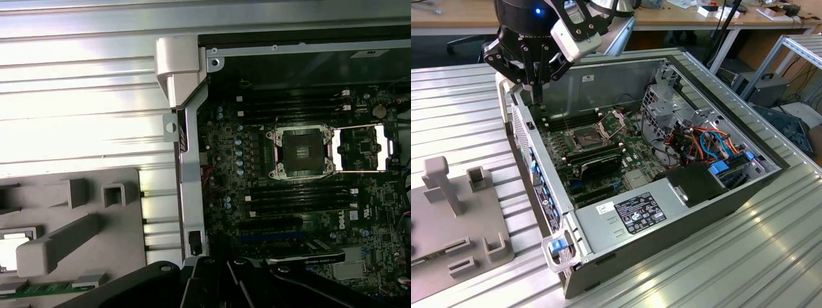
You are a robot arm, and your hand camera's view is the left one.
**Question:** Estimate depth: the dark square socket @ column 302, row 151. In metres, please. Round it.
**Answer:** 0.36

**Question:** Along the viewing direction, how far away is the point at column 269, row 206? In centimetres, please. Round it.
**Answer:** 35

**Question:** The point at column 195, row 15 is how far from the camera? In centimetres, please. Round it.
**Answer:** 37

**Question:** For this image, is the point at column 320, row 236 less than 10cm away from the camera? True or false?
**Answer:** False

